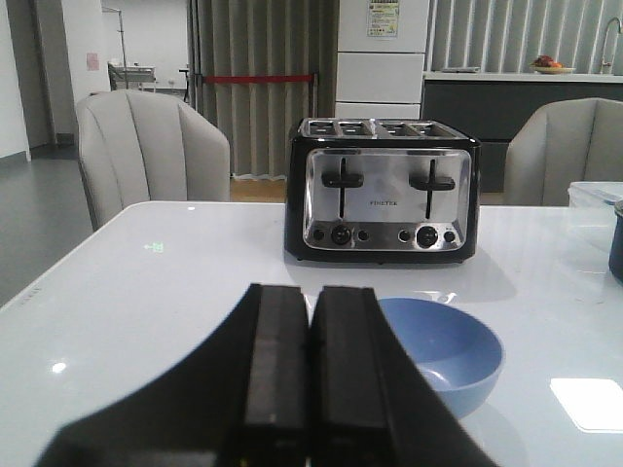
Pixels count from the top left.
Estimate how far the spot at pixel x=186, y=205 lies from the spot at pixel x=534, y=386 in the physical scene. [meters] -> 0.672 meters
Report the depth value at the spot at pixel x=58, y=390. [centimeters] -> 40.3 centimeters
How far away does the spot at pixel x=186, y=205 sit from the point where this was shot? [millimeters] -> 906 millimeters
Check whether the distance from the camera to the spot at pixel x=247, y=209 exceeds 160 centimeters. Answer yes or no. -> No
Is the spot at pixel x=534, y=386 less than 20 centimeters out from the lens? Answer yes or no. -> No
